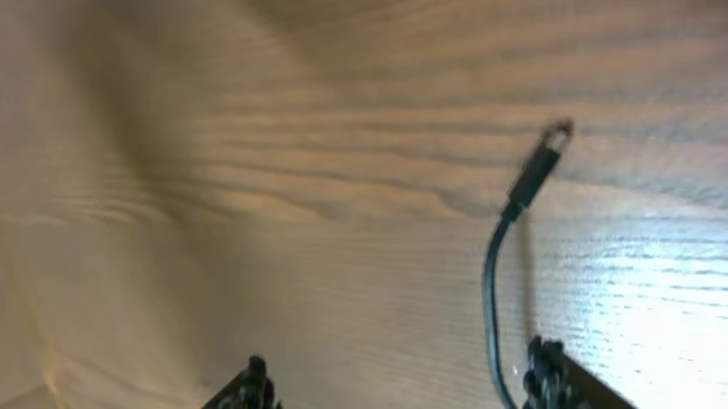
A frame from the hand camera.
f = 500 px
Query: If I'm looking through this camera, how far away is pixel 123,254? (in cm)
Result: 46.5cm
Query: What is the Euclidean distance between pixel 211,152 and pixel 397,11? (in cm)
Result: 16.8cm
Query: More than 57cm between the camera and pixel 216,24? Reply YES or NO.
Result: NO
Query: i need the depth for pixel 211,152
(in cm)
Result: 32.6cm
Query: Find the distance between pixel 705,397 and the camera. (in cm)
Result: 17.1cm
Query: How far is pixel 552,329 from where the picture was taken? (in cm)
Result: 20.3cm
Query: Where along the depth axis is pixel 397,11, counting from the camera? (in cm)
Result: 20.9cm
